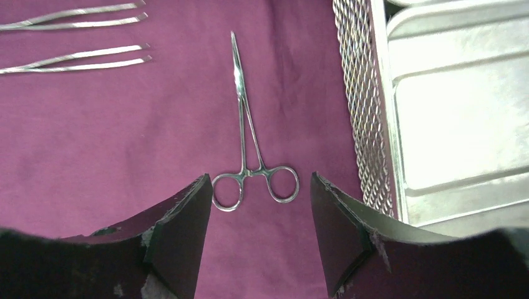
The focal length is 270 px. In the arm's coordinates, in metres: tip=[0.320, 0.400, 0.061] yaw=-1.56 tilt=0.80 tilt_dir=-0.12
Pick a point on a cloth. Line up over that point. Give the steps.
Cloth: pixel (115, 134)
Spot straight below the gripper: (251, 166)
Gap right in the picture ≈ -0.095 m
Gap up in the picture ≈ 0.025 m
Picture right, in the arm's axes = (cos(yaw), sin(yaw)) = (cos(-1.56), sin(-1.56)) = (0.011, -1.000)
Picture up, in the arm's axes = (-sin(yaw), cos(yaw)) = (1.000, 0.011)
Move = gap right × picture right + gap up × picture up = -0.095 × (0.011, -1.000) + 0.025 × (1.000, 0.011) = (0.024, 0.095) m
New position = tip + move = (0.320, 0.400) + (0.024, 0.095) = (0.344, 0.495) m
Length of the move = √(0.024² + 0.095²) = 0.098 m
Lined up to begin with (within 0.02 m)? 0.098 ≥ 0.02, so no
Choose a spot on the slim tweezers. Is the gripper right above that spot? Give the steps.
Slim tweezers: pixel (26, 25)
Spot straight below the gripper: (251, 166)
Gap right in the picture ≈ -0.145 m
Gap up in the picture ≈ 0.096 m
Picture right, in the arm's axes = (cos(yaw), sin(yaw)) = (cos(-1.56), sin(-1.56)) = (0.011, -1.000)
Picture up, in the arm's axes = (-sin(yaw), cos(yaw)) = (1.000, 0.011)
Move = gap right × picture right + gap up × picture up = -0.145 × (0.011, -1.000) + 0.096 × (1.000, 0.011) = (0.094, 0.146) m
New position = tip + move = (0.320, 0.400) + (0.094, 0.146) = (0.414, 0.546) m
Length of the move = √(0.094² + 0.146²) = 0.174 m
Lined up (within 0.02 m)? 0.174 ≥ 0.02, so no
